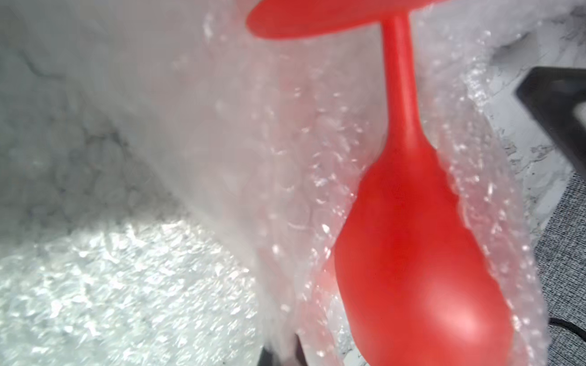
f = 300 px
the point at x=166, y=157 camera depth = 103 mm
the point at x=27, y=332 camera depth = 97 mm
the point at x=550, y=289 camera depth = 611 mm
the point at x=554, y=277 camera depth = 603 mm
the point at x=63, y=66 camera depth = 75 mm
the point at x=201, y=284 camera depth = 135 mm
